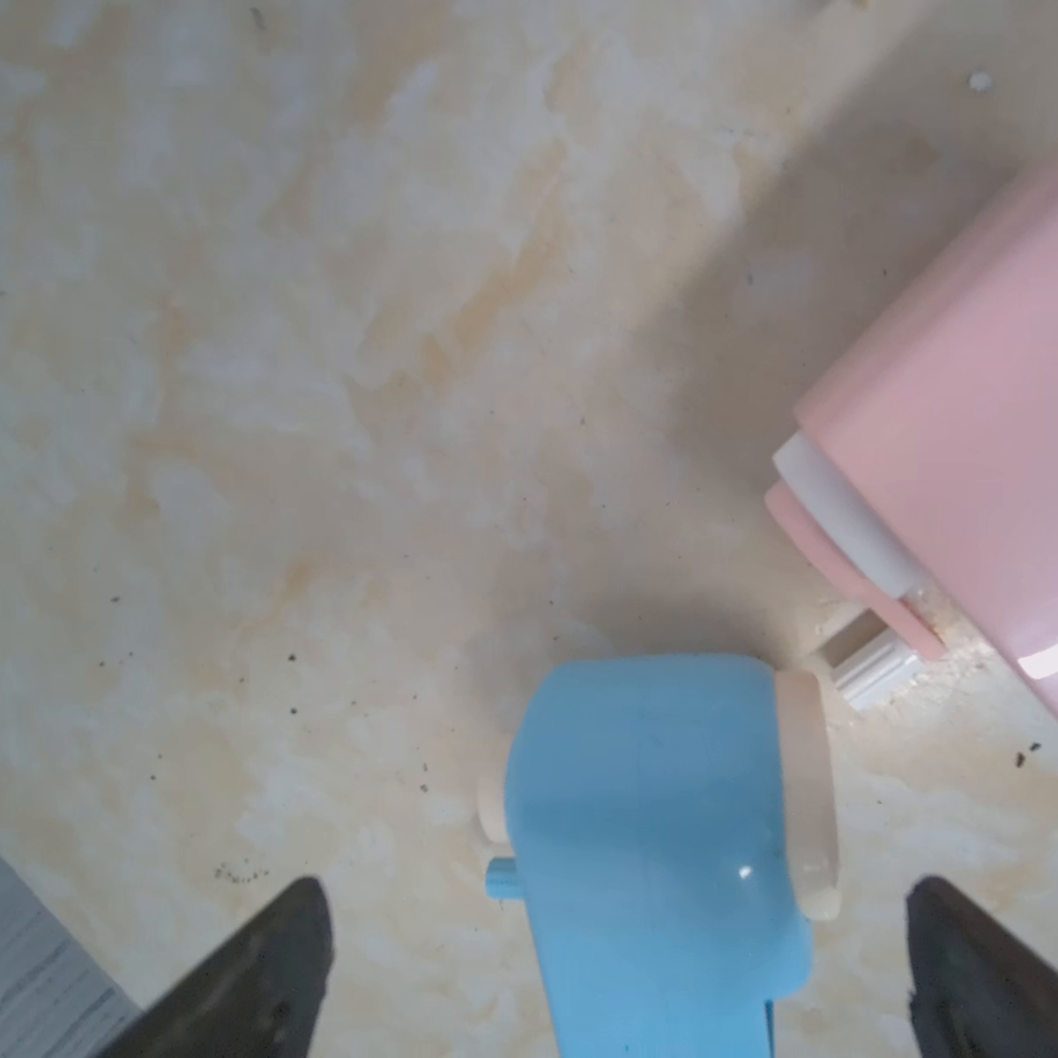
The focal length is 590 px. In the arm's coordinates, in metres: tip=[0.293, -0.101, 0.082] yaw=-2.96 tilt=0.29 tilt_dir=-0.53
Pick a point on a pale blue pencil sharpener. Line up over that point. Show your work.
Pale blue pencil sharpener: pixel (665, 809)
Where the gripper would land: (621, 824)
Error right in the picture ≈ 0.008 m
Error up in the picture ≈ 0.003 m
Picture right, in the arm's axes = (cos(yaw), sin(yaw)) = (cos(-2.96), sin(-2.96)) = (-0.984, -0.181)
Picture up, in the arm's axes = (-sin(yaw), cos(yaw)) = (0.181, -0.984)
Move = error right × picture right + error up × picture up = 0.008 × (-0.984, -0.181) + 0.003 × (0.181, -0.984) = (-0.007, -0.004) m
Target = tip + move = (0.293, -0.101) + (-0.007, -0.004) = (0.286, -0.105) m
Length of the move = √((-0.007)² + (-0.004)²) = 0.008 m
Lined up to begin with (within 0.02 m)? 0.008 < 0.02, so yes
